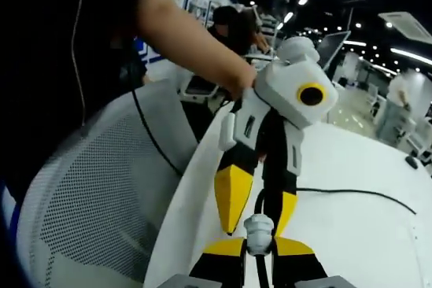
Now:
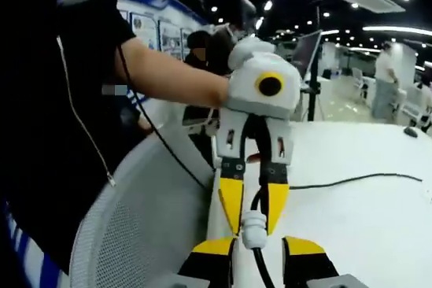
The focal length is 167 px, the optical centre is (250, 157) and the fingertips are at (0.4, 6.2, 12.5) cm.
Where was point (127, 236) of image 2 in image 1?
[85, 189]
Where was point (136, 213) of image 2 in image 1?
[101, 167]
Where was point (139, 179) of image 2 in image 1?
[112, 130]
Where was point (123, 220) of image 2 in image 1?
[84, 172]
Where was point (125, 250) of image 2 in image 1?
[79, 205]
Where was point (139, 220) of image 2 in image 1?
[101, 176]
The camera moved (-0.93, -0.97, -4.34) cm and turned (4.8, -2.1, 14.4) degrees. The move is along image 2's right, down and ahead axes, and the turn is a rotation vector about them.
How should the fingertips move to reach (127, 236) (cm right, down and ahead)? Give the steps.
Match in image 1: (85, 189)
Lens distortion: too large to triangulate
Depth ≈ 16.8 cm
Right of the camera ≈ -17.6 cm
Down from the camera ≈ 11.3 cm
From the fingertips = (right, down, depth) - fingertips = (-17.6, 11.3, 16.8) - (0.4, 6.2, 12.5) = (-18.0, 5.1, 4.3) cm
If I closed now, would that point be between the fingertips? no
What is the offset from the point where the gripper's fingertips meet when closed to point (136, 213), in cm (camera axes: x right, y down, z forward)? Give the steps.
Match in image 1: (101, 167)
Lens distortion: too large to triangulate
Depth ≈ 19.9 cm
Right of the camera ≈ -17.3 cm
Down from the camera ≈ 8.6 cm
From the fingertips = (right, down, depth) - fingertips = (-17.3, 8.6, 19.9) - (0.4, 6.2, 12.5) = (-17.7, 2.4, 7.4) cm
If I closed now, would that point be between the fingertips? no
